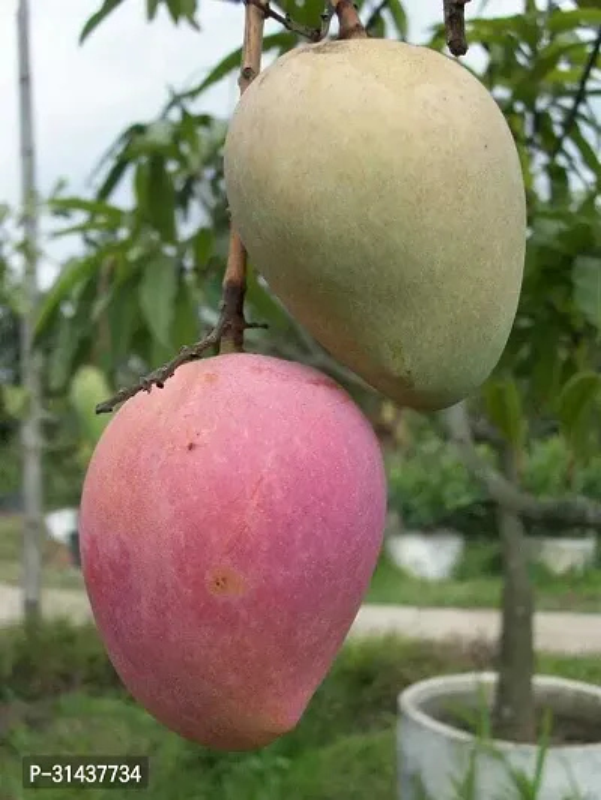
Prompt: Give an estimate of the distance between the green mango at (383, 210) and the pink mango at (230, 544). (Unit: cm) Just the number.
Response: 11.0

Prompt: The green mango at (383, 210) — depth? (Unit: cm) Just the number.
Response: 47.0

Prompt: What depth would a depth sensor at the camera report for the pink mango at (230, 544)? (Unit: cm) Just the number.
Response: 47.3

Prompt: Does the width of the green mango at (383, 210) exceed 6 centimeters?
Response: yes

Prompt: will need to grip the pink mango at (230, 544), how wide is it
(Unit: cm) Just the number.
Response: 9.1

